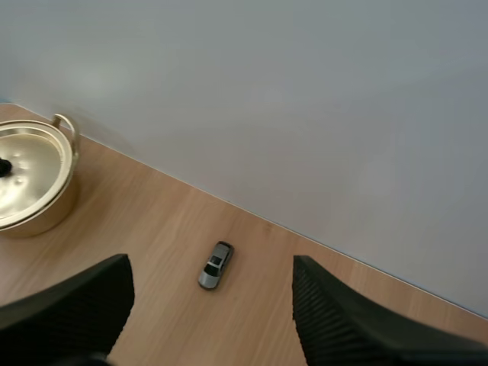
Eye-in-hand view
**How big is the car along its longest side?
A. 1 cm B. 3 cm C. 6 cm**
C. 6 cm

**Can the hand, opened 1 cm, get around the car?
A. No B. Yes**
A. No

